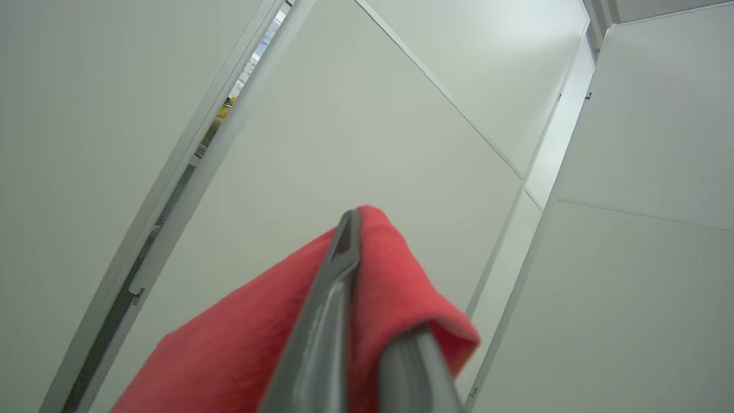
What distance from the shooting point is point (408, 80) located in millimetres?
729

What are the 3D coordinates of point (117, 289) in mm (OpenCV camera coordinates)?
(-431, 150, 472)

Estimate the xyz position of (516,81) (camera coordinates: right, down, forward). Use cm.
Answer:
(53.5, -43.0, 96.2)

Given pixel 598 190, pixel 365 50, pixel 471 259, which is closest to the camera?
pixel 365 50

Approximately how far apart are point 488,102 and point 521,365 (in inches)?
33.92

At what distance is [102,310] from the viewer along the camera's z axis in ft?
1.525

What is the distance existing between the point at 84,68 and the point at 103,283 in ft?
1.130

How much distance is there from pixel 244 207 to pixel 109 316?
296 mm

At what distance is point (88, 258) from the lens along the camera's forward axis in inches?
17.26

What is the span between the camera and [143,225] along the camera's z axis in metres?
0.478

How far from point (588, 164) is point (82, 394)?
1.363 meters

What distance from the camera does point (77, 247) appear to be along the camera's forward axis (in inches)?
16.81

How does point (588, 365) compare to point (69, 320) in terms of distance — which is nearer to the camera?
point (69, 320)

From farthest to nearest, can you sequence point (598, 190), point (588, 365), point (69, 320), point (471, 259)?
1. point (471, 259)
2. point (598, 190)
3. point (588, 365)
4. point (69, 320)

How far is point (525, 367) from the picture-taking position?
34.58 inches

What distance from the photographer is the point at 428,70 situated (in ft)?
2.434

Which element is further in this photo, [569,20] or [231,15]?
[569,20]

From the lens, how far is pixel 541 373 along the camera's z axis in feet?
2.748

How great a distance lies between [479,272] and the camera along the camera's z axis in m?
1.121

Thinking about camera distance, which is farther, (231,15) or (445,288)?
(445,288)

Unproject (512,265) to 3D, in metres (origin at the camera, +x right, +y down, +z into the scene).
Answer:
(0.614, 0.252, 1.147)

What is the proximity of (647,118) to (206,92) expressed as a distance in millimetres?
1171

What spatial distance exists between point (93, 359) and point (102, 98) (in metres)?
0.448
